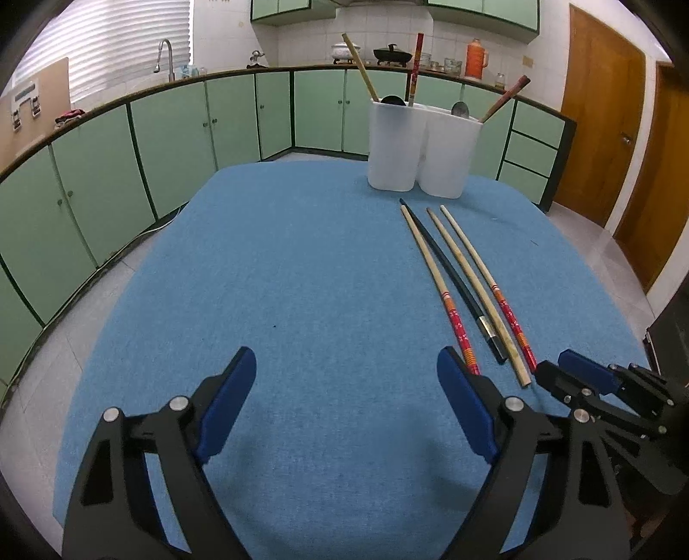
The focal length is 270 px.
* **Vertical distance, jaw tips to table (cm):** 3
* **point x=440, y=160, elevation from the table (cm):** 6
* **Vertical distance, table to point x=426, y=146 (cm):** 7
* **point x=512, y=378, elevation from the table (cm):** 0
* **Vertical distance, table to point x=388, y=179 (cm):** 2
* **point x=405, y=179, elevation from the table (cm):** 2
